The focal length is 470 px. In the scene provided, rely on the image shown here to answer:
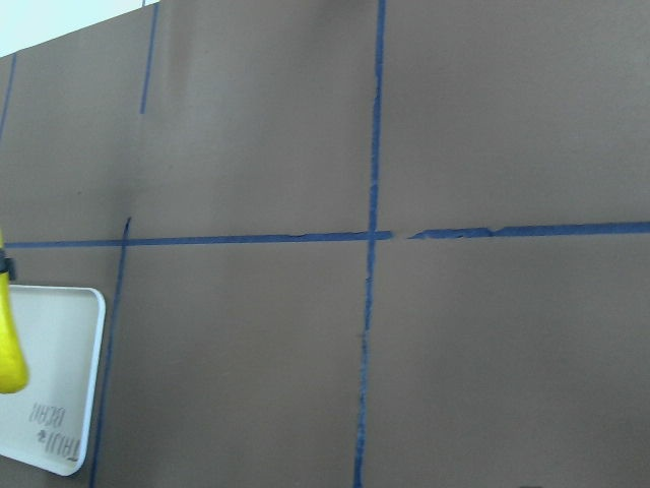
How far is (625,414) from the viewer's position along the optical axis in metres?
0.39

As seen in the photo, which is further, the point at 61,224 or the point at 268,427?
the point at 61,224

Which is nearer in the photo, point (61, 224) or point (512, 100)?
point (512, 100)

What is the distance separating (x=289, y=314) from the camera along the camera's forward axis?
0.56m

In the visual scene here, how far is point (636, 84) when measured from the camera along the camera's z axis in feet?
1.42

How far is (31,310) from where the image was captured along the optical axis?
0.78m

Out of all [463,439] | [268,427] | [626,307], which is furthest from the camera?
[268,427]

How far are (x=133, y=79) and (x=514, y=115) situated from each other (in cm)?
59.7

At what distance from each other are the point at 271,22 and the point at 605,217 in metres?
0.49

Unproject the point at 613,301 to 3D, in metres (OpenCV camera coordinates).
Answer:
(0.253, 0.052, 0.411)

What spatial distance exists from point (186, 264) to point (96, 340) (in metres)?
0.19

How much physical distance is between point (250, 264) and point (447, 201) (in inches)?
10.06

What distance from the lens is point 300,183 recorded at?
0.58 m

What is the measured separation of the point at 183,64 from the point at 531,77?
1.640ft

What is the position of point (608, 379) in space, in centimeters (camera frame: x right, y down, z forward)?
(24.4, 11.8, 40.3)

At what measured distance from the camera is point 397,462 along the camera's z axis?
472 millimetres

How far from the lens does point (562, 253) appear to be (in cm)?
43.6

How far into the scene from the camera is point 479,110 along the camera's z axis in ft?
1.62

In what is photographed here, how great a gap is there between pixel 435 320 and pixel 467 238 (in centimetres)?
9.0

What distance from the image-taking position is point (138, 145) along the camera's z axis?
0.73 meters

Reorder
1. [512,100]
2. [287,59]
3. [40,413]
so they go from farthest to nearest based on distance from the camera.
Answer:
[40,413], [287,59], [512,100]

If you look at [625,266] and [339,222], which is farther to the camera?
[339,222]

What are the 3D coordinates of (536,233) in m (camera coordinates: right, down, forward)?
(0.201, -0.009, 0.449)
